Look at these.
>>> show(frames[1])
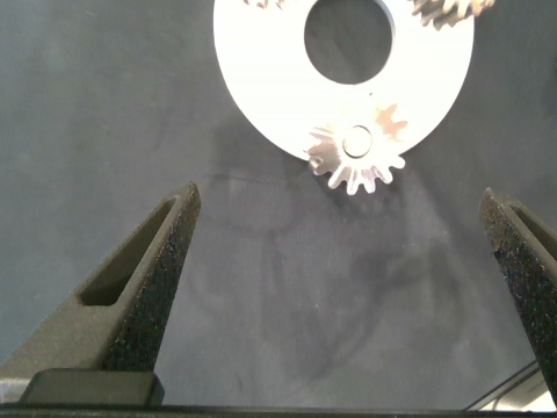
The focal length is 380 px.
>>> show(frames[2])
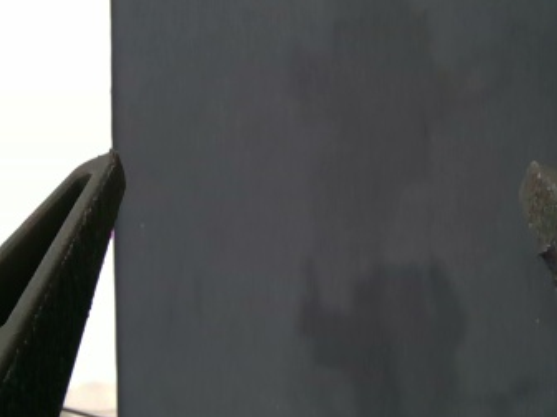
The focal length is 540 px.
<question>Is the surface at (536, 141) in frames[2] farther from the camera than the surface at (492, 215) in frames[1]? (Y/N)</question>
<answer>Y.</answer>
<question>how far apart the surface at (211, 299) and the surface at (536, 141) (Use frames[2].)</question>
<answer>298 mm.</answer>
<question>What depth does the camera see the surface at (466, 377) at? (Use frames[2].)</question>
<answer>424 mm.</answer>
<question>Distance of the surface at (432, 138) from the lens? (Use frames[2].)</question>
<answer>440 mm.</answer>
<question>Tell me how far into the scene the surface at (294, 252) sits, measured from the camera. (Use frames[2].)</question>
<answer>459 mm.</answer>
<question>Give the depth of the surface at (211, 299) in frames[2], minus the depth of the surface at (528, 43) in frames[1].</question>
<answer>259 mm.</answer>
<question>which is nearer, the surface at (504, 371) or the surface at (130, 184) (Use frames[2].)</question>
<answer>The surface at (504, 371).</answer>
